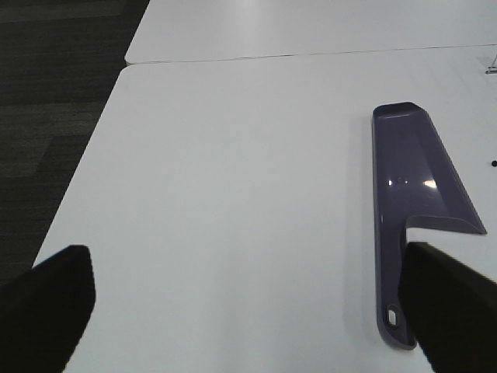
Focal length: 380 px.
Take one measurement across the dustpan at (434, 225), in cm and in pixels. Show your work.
Physical size ≈ 11.9 cm
Edge pixels: (374, 227), (483, 224)
Apparent size = sqrt((483 - 374)^2 + (227 - 224)^2) = 109 px
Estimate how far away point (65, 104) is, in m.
1.847
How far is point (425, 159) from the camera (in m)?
0.487
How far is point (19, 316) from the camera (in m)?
0.083
